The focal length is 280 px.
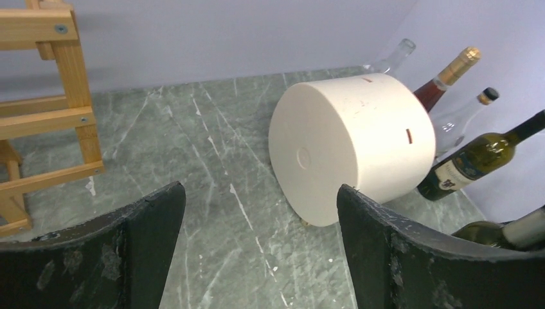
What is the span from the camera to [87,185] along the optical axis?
454mm

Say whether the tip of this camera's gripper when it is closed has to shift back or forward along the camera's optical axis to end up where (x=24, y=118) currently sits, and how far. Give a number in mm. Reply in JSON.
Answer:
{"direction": "forward", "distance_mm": 103}

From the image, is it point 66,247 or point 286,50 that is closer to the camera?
point 66,247

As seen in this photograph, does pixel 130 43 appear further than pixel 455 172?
No

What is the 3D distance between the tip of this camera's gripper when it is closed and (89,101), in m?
0.23

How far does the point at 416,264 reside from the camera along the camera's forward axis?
0.223 ft

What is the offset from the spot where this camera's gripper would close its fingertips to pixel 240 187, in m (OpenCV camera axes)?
(-0.056, 0.042, 0.394)

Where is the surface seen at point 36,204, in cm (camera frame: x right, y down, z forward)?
(-35.7, 7.3, 41.6)

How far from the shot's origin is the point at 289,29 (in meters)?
0.66

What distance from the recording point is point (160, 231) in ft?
0.38

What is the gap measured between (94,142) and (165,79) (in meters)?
0.33

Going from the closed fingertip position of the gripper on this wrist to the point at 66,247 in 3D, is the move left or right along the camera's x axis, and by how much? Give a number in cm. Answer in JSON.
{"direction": "left", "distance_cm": 4.3}

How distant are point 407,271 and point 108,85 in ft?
2.08

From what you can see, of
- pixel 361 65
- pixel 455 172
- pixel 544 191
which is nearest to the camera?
pixel 455 172

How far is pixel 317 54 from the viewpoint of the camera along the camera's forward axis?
78.5 cm

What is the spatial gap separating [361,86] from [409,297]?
39.0cm

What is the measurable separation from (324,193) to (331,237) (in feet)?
0.53

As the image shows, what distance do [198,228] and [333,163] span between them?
0.838ft

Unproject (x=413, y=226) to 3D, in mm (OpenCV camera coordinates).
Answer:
(46, 23, 90)

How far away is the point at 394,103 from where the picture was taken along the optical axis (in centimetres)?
41.4

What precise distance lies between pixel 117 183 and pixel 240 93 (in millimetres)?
346

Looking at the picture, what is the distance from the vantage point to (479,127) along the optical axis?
73.0 cm

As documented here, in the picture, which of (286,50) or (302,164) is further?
(286,50)

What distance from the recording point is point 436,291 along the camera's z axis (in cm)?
6.1

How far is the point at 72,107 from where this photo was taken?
10.70 inches

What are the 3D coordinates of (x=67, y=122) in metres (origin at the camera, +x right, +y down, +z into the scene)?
(-0.203, -0.033, 0.272)

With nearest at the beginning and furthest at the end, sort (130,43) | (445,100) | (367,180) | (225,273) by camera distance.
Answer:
(367,180) < (225,273) < (130,43) < (445,100)
